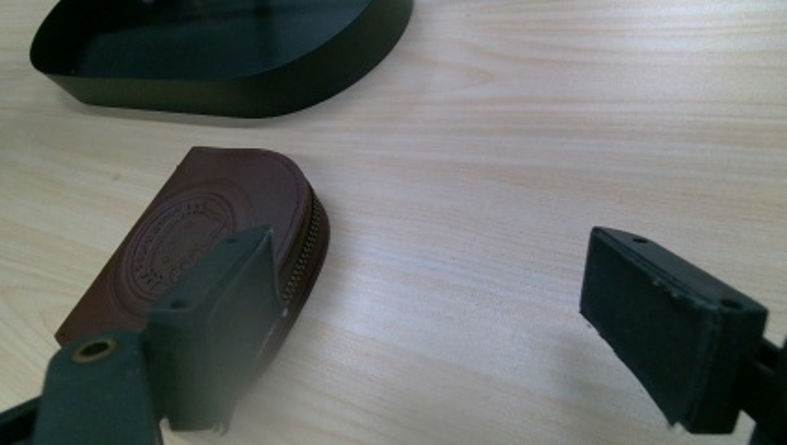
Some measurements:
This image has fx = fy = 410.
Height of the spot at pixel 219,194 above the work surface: 3 cm
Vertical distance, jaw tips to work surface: 4 cm
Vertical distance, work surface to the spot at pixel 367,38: 2 cm
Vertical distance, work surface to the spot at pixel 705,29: 0 cm
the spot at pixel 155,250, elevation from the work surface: 3 cm
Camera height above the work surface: 14 cm
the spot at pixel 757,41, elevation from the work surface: 0 cm
